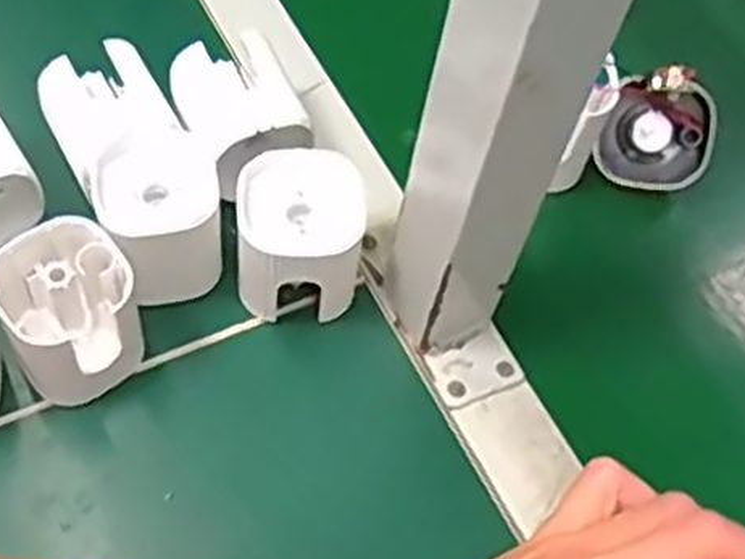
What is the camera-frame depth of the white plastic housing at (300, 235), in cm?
46.0
